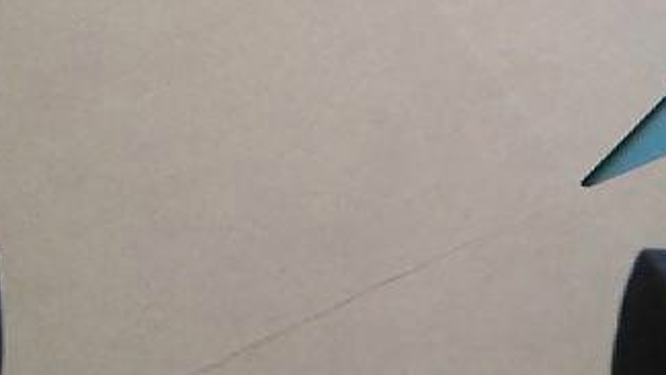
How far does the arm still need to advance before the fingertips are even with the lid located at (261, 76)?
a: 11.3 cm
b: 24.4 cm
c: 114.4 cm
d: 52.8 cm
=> b
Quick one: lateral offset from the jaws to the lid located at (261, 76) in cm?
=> Left by 1.6 cm.
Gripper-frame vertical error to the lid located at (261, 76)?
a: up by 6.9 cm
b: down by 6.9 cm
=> b
